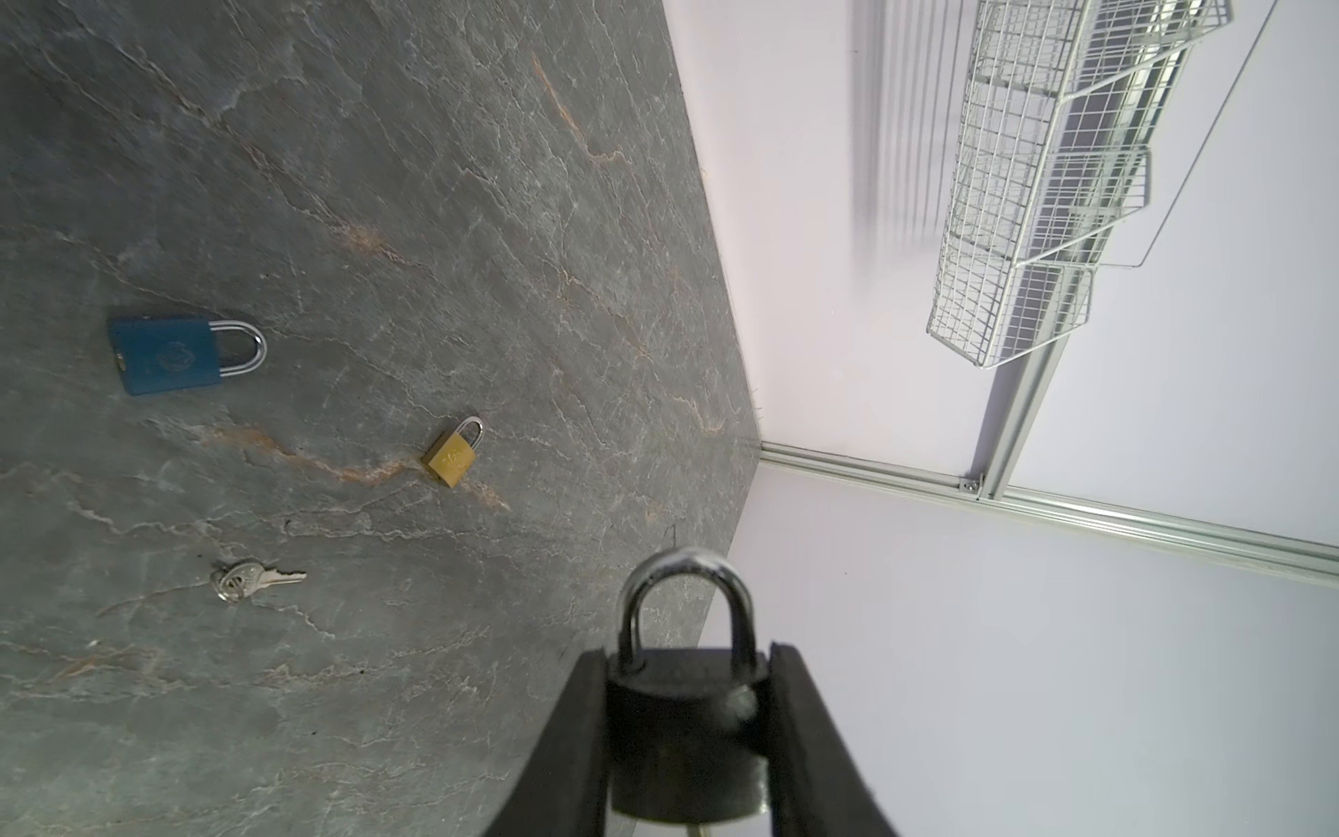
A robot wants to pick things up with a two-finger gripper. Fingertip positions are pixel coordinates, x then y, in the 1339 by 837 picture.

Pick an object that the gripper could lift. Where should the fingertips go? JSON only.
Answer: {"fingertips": [[434, 419], [474, 472]]}

